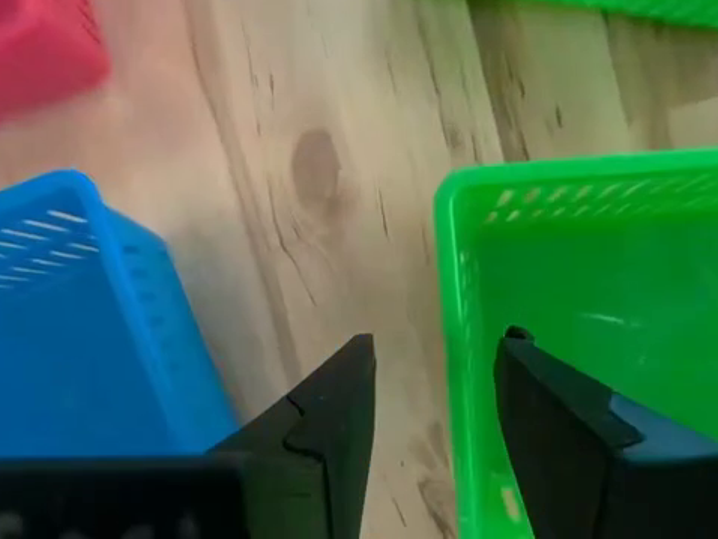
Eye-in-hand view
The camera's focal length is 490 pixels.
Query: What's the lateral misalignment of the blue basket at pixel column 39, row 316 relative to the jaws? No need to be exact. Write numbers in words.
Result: Left: fourteen centimetres
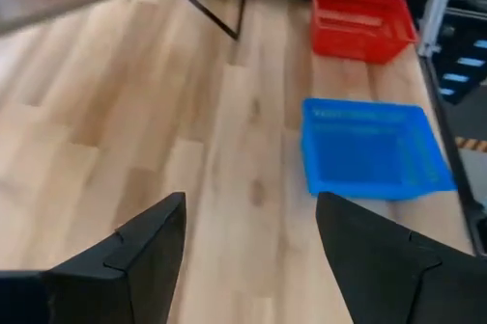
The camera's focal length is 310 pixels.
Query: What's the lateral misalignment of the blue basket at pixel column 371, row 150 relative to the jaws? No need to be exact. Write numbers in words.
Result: Right: eighteen centimetres
